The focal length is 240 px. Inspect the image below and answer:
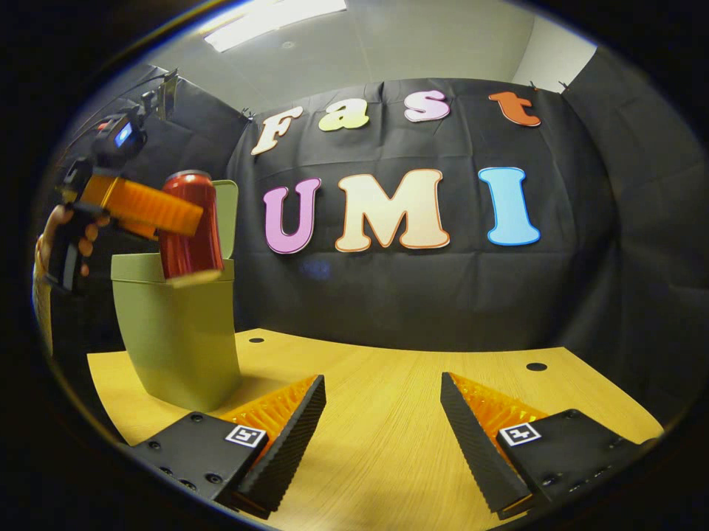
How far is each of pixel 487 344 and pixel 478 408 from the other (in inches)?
25.35

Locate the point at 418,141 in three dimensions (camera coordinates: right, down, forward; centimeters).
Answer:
(23.0, -55.4, 77.8)

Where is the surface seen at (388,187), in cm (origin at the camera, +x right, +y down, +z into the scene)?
(11.5, -31.5, 79.2)

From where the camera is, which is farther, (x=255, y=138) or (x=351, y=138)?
(x=255, y=138)

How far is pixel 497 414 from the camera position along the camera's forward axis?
0.07 m

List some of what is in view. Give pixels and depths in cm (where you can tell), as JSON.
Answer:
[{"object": "counter", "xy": [385, 413], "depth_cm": 31.2}, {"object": "can", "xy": [194, 252]}]

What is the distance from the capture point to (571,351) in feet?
1.50

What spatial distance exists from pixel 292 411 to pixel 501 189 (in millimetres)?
810

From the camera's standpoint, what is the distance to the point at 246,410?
91mm

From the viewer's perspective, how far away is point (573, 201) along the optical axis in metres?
0.49

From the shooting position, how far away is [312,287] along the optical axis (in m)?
0.88

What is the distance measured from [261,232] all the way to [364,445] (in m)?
1.02

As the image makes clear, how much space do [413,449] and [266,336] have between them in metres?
0.77

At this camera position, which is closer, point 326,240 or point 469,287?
point 469,287

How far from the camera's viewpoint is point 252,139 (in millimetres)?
1187

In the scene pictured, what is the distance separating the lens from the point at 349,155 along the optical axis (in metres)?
0.88

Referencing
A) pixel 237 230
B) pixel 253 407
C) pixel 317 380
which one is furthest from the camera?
pixel 237 230

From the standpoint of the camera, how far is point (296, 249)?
92.1 centimetres
